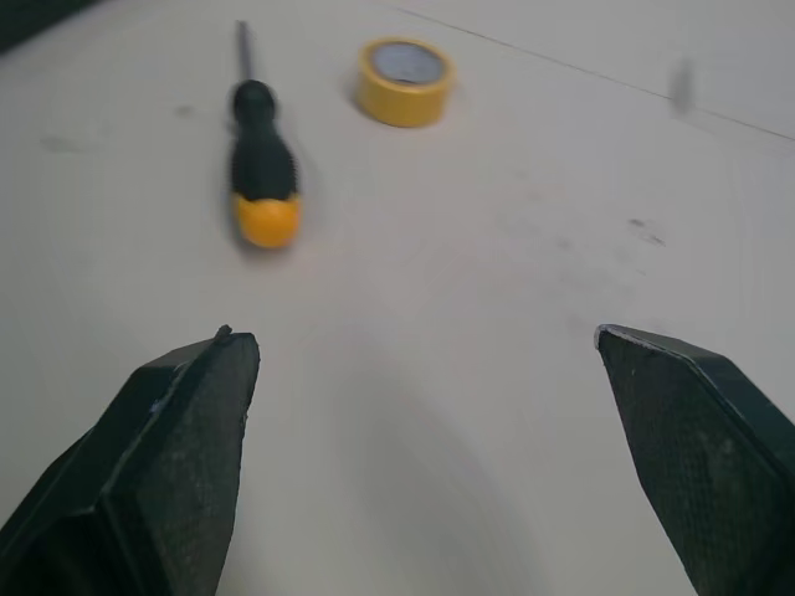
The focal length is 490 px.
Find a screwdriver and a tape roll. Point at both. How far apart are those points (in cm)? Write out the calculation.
Screwdriver: pixel (266, 198), depth ≈ 16.9 cm
Tape roll: pixel (406, 77), depth ≈ 23.5 cm
Offset in the image plane ≈ 8.7 cm
Depth offset = 23.5 - 16.9 = 6.6 cm
Distance = √(offset in the image plane² + depth offset²) = √(8.7² + 6.6²) = 10.9 cm
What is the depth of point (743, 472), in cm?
6.0
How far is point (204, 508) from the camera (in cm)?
6.8
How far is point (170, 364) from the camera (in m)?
0.074
